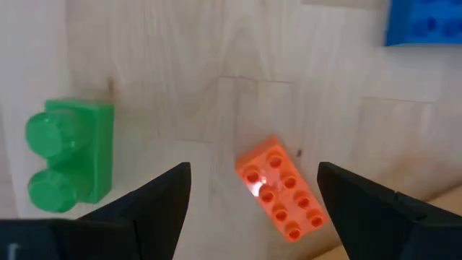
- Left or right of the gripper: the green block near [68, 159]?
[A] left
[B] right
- A
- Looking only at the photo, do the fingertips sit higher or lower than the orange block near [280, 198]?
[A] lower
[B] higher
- B
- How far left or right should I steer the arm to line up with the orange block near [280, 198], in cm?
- 1.8 centimetres to the right
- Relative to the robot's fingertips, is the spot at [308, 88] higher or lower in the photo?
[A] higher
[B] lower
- A
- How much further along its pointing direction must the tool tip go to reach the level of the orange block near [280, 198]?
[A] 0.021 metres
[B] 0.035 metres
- A
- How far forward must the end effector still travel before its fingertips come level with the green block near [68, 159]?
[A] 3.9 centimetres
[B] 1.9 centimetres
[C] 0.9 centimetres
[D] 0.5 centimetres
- B
